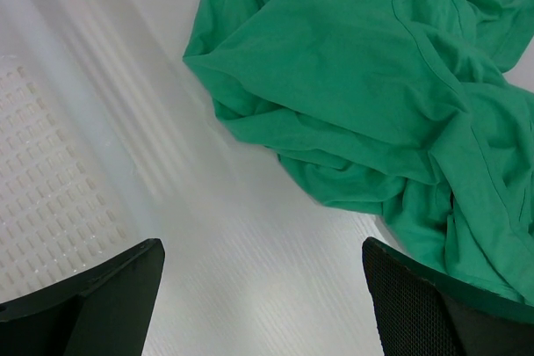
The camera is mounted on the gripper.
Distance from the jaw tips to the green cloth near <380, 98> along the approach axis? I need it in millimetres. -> 142 millimetres.
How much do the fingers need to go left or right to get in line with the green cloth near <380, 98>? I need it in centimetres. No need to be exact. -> 9 centimetres to the right.
